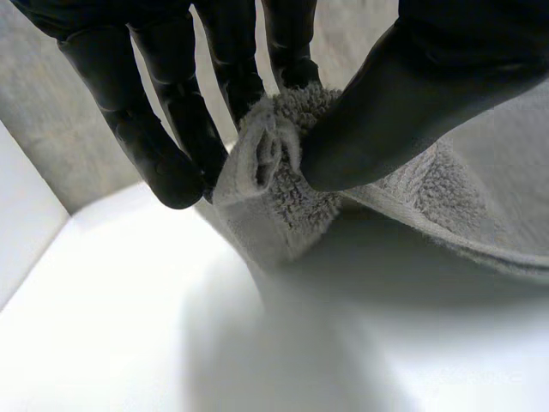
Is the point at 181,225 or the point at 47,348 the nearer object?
the point at 47,348

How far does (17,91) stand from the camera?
1.791 ft

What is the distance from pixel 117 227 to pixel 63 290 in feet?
0.419

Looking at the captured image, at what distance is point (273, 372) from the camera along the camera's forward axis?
0.200 meters

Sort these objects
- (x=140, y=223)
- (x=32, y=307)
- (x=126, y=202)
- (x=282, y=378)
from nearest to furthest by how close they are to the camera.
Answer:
(x=282, y=378), (x=32, y=307), (x=140, y=223), (x=126, y=202)

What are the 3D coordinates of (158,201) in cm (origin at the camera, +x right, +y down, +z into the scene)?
(-17.9, -1.2, 51.5)

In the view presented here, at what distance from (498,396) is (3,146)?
0.667m

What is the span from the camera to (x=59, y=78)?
0.553 m

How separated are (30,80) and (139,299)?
46.7 cm

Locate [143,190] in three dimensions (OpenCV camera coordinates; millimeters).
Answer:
(-232, -33, 592)

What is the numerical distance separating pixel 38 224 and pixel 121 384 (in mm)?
402

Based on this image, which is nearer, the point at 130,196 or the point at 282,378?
the point at 282,378

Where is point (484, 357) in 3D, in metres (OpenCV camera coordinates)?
(0.107, 0.077, 0.172)

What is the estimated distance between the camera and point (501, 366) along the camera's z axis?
0.166m

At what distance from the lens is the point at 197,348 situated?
233 mm

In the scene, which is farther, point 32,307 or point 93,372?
point 32,307

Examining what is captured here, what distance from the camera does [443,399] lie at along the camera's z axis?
16.1 cm

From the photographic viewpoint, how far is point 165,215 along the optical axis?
45.3cm

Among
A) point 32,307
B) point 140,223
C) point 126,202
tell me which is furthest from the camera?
point 126,202

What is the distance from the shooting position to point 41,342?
303 mm

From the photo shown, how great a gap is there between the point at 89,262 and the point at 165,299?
17.9 cm

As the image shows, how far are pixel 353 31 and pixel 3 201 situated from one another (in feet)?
2.116

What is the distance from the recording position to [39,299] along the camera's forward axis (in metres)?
0.372
